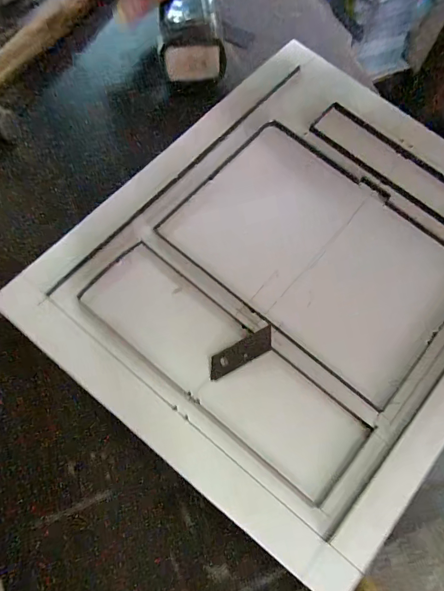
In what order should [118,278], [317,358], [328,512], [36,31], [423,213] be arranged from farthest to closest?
1. [36,31]
2. [423,213]
3. [118,278]
4. [317,358]
5. [328,512]

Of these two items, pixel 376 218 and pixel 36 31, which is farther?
pixel 36 31

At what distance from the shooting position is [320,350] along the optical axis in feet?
0.84

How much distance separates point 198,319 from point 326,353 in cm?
9.9

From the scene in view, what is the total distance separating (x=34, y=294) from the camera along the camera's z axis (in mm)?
271

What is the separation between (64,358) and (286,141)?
0.26 metres

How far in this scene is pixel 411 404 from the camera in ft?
0.79

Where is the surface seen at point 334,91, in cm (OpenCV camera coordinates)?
(10.6, -18.5, 36.4)

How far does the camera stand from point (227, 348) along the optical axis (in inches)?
10.08

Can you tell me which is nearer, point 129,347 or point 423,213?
point 129,347

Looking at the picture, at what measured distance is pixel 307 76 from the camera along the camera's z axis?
0.37 meters

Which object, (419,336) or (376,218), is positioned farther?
(376,218)

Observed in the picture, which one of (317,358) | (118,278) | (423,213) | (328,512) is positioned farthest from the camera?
(423,213)

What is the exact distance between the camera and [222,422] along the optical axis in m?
0.24

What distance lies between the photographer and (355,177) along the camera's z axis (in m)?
0.32

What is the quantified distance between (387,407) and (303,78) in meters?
0.31

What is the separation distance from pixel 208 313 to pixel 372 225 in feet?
0.51

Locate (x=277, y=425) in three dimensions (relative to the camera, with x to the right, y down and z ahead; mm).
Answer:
(38, 92, 235)

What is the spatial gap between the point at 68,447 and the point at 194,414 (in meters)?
0.25

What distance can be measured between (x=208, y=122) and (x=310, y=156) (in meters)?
0.09

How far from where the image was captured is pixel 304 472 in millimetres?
221

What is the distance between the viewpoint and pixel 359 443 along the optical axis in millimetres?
228

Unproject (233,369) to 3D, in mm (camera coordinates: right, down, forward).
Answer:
(8, 55, 250)
